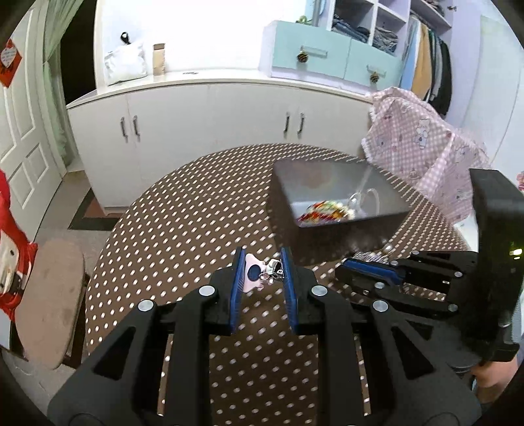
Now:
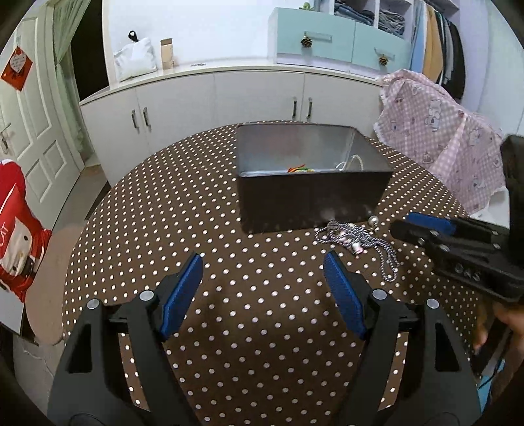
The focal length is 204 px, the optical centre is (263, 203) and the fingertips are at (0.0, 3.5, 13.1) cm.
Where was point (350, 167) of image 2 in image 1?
[365, 199]
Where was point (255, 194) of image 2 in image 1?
[305, 238]
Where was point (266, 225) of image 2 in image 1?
[303, 260]
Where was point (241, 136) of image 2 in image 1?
[280, 173]
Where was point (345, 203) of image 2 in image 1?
[367, 236]
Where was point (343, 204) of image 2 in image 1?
[365, 237]
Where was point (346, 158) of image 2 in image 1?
[361, 189]
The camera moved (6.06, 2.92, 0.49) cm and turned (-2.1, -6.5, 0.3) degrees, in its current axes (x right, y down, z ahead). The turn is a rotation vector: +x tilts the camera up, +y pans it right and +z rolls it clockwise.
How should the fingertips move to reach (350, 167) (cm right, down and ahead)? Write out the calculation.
Match in image 1: (365, 199)
Lens distortion: too large to triangulate
Estimated depth: about 23.5 cm
Right of the camera: about 10.9 cm
Down from the camera: about -4.4 cm
From the fingertips = (right, down, depth) - fingertips = (10.9, -4.4, 23.5) - (0.0, 3.5, 13.1) = (10.9, -7.9, 10.4) cm
If I closed now, would that point be between the fingertips? no
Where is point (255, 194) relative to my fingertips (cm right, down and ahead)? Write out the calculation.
Match in image 1: (305, 238)
Lens distortion: small
With the camera's turn undone = (305, 238) rotated by (2.1, 6.5, -0.3) degrees = (330, 231)
Parallax in x = 330 - 255 = 75 px
Pixels from centre = 330 - 263 = 67 px
Depth = (focal length * move right - pixels from centre * move ahead) / parallax = (204 * 6.06 - 67 * 0.49) / 75 = (1236.24 - 32.83) / 75 = 1203.41 / 75 = 16.0 cm
Right of the camera = (x - centre x) * depth / focal length = (255 - 263) * 16.0 / 204 = -0.6 cm
Down from the camera = (y - centre y) * depth / focal length = (194 - 203) * 16.0 / 204 = -0.7 cm
From the fingertips = (right, down, depth) - fingertips = (-0.6, -0.7, 16.0) - (0.0, 3.5, 13.1) = (-0.6, -4.2, 2.9) cm
If I closed now, would that point be between the fingertips? no
